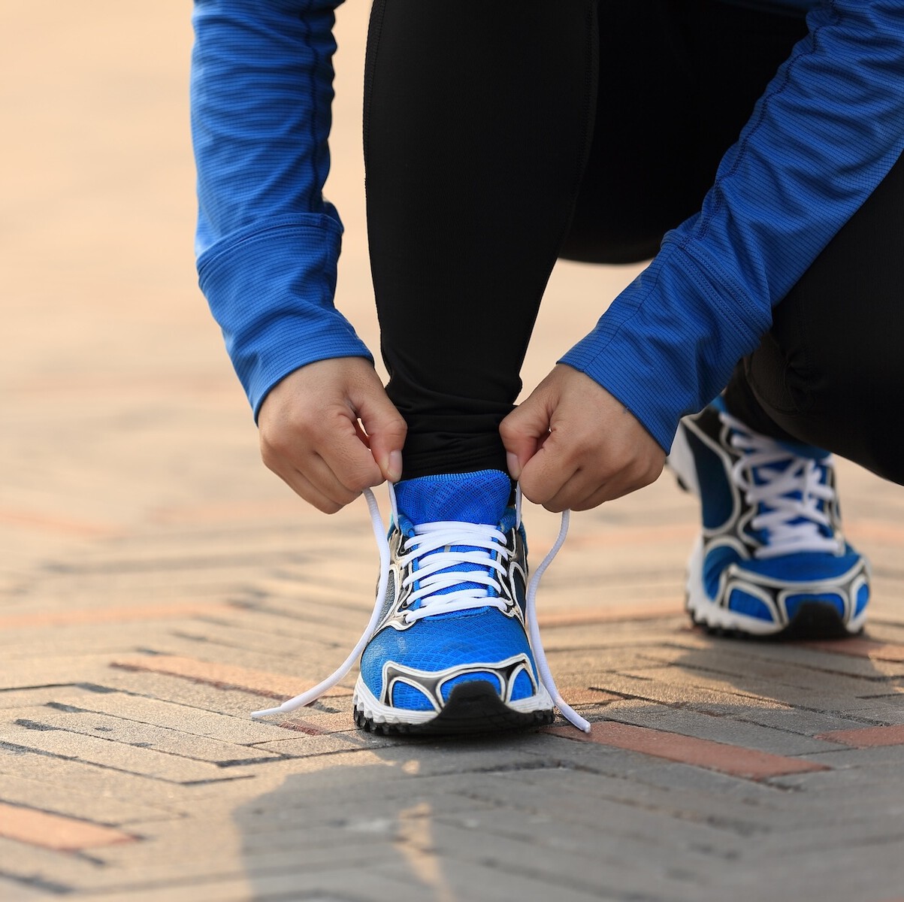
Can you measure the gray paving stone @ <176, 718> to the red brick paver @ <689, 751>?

Roughly 28.6 cm in a straight line.

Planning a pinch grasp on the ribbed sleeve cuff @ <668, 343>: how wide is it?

I'd say 8.2 cm.

